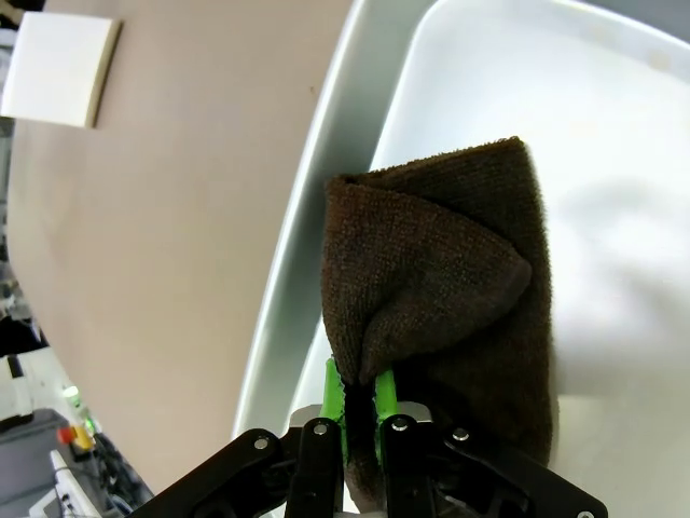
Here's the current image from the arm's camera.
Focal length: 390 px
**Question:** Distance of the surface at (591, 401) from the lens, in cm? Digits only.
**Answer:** 12.4

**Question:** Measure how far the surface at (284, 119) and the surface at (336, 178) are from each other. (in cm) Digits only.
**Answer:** 7.6

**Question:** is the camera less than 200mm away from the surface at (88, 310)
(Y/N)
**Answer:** N

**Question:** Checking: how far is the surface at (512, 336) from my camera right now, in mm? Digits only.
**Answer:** 132

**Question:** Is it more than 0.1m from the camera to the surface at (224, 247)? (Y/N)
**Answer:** Y

